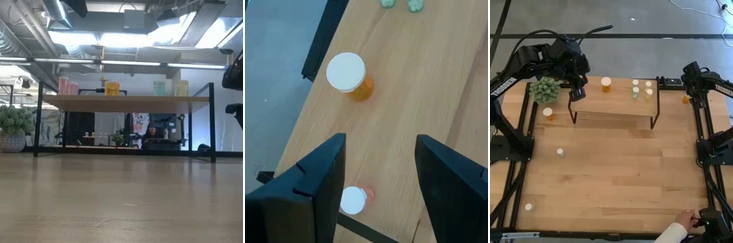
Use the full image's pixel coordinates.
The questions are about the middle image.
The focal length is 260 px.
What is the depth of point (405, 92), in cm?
33.4
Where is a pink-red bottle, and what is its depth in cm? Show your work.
Location: (355, 200)
Edge pixels: (357, 186), (357, 213)
Apparent size = 213 - 186 = 27 px
True size ~ 2.6 cm
Distance from the camera = focal length * true size / apparent size = 260 * 2.6 / 27 = 25.0 cm
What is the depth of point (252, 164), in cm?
134.5
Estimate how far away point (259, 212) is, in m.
0.034
